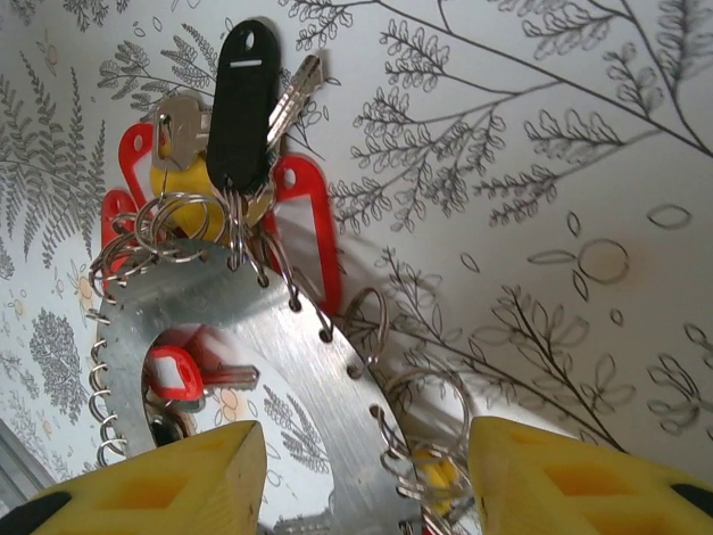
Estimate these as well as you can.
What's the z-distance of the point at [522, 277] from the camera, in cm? I'd estimate 9.8cm.
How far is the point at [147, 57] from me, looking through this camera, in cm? The point at [147, 57] sits about 15.4cm away.
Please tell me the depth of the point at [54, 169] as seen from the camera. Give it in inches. 7.9in from the camera.
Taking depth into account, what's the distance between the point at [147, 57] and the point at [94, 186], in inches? Estimated: 2.5in.
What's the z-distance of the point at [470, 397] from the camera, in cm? 11.0cm from the camera.
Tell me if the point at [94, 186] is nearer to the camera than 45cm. Yep.
